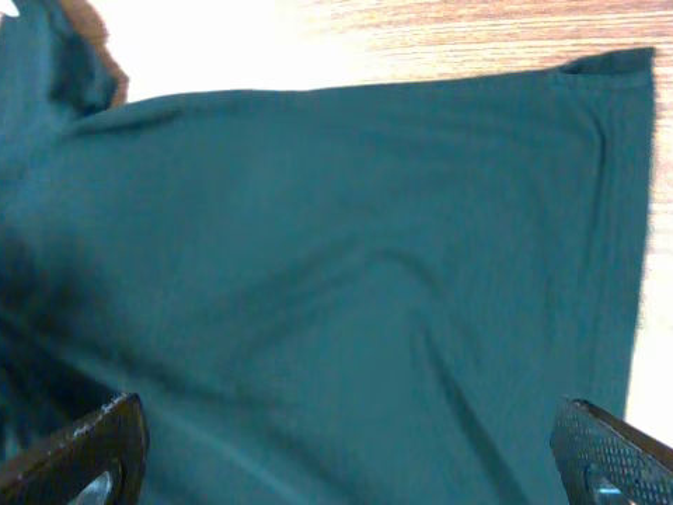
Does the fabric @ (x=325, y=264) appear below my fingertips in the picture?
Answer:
no
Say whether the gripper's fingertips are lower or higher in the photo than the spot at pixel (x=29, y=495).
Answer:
higher
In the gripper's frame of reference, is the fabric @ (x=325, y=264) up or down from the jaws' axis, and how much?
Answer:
0.058 m down
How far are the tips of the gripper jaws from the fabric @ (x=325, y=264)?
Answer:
approx 0.201 m
